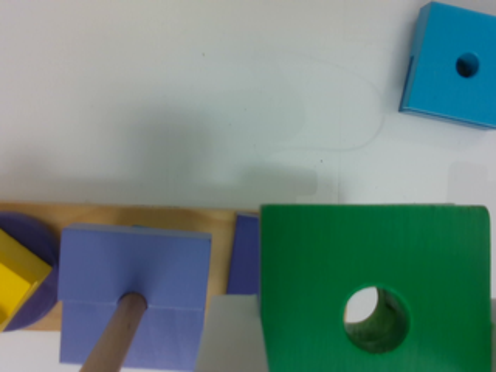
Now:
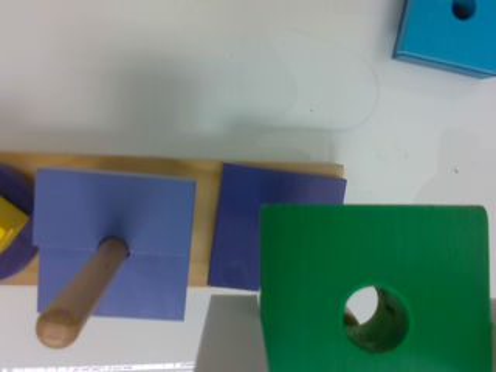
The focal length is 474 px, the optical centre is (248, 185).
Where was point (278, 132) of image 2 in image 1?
[289, 182]
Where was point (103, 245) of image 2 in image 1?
[123, 302]
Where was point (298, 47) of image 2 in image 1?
[308, 101]
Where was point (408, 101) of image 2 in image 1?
[414, 152]
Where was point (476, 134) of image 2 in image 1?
[482, 183]
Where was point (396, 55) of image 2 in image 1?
[402, 109]
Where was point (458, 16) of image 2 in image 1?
[461, 73]
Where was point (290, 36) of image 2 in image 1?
[300, 91]
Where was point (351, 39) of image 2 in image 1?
[358, 94]
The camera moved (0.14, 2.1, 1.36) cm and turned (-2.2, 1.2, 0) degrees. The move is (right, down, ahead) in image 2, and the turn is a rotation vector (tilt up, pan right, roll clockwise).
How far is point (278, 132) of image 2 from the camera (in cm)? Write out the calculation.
Same point in image 1: (289, 182)
Lens distortion: small
With the camera's turn undone = (289, 182) rotated by (2.2, -1.2, 0) degrees = (279, 164)
Disparity in y = 164 − 132 = 32 px
Pixels from centre = 164 − 185 = -21 px
Depth = (focal length × move down − pixels from centre × move ahead) ÷ disparity = (474 × 2.1 − (-21) × 1.36) ÷ 32 = (995.4 − (-28.56)) ÷ 32 = 1023.96 ÷ 32 = 32.0 cm
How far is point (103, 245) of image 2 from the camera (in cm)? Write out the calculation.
Same point in image 1: (123, 302)
Lens distortion: small
With the camera's turn undone = (123, 302) rotated by (2.2, -1.2, 0) degrees = (113, 283)
Disparity in y = 283 − 245 = 38 px
Pixels from centre = 283 − 185 = 98 px
Depth = (focal length × move down − pixels from centre × move ahead) ÷ disparity = (474 × 2.1 − 98 × 1.36) ÷ 38 = (995.4 − 133.28) ÷ 38 = 862.12 ÷ 38 = 22.7 cm
